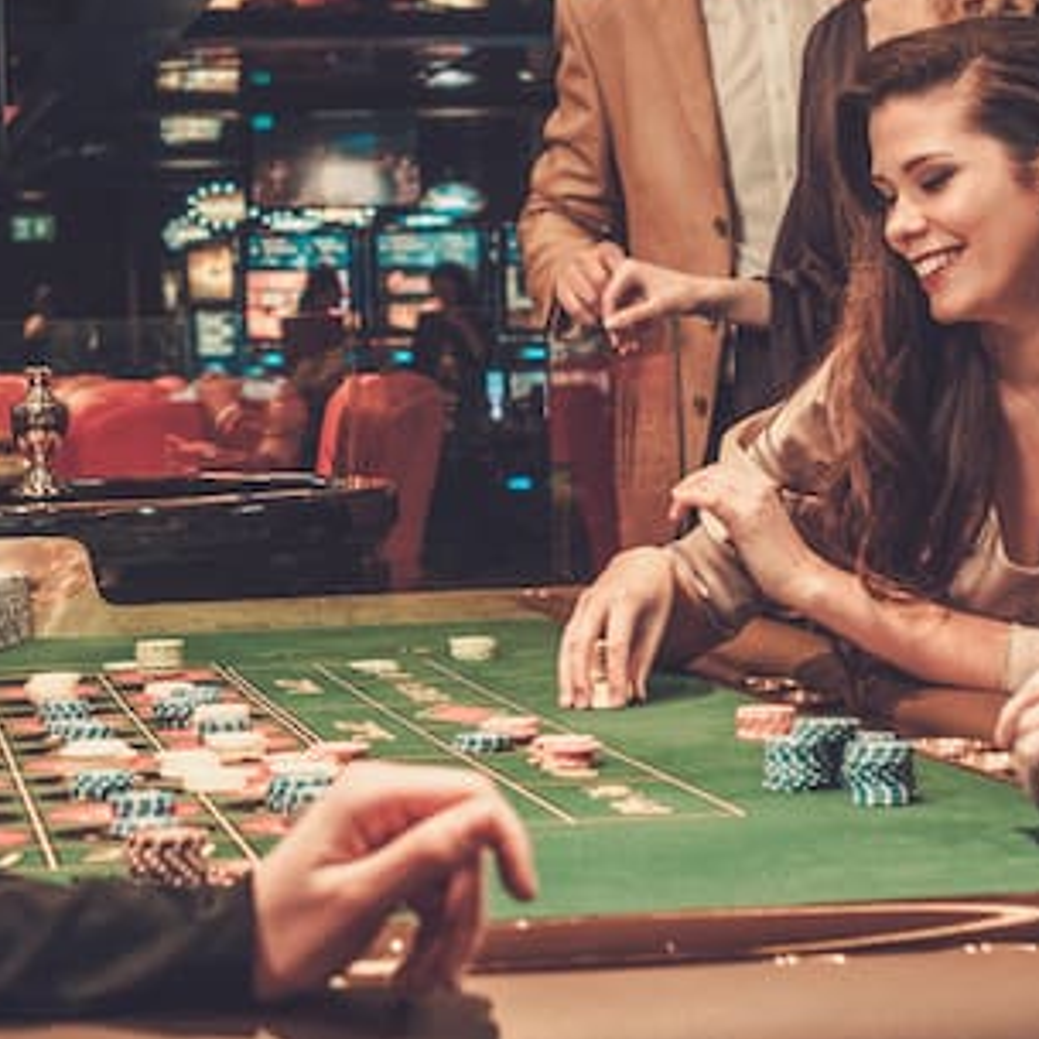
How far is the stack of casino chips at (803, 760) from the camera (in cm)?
208.6
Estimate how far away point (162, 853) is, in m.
1.699
